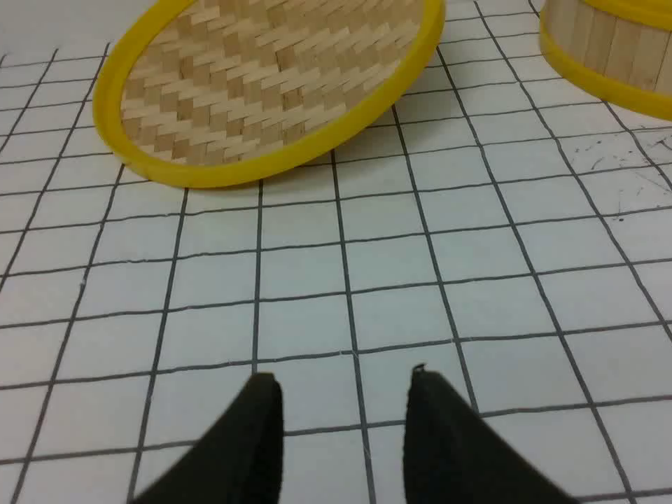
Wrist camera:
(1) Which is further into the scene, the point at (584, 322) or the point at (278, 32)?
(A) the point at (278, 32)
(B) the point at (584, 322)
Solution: A
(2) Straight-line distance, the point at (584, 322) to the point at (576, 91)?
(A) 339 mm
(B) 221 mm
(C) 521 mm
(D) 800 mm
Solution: B
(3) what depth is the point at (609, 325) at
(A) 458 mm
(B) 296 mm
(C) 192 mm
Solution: B
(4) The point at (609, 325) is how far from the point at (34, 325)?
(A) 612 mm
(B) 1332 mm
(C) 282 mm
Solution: C
